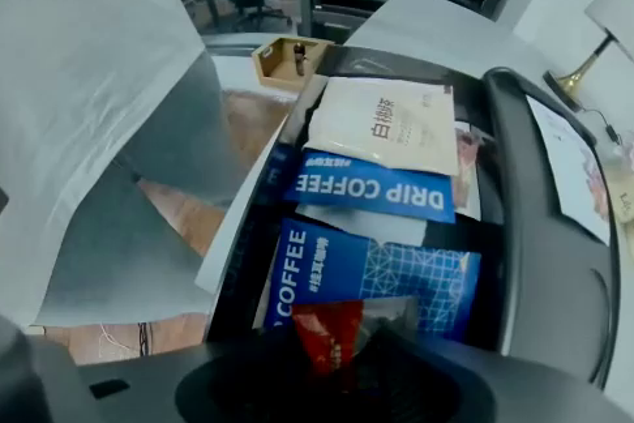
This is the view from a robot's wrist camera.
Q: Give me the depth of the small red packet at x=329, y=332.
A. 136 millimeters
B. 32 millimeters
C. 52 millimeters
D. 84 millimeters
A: D.
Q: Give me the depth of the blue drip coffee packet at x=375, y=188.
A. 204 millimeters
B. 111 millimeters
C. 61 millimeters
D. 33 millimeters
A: B.
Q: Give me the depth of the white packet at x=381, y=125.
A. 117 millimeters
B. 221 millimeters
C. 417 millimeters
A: A.
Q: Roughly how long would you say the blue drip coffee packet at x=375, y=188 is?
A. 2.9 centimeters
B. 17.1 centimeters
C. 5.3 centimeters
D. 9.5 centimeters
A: D.
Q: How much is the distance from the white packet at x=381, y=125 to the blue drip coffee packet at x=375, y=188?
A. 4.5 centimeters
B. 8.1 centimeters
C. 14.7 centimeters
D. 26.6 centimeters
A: A.
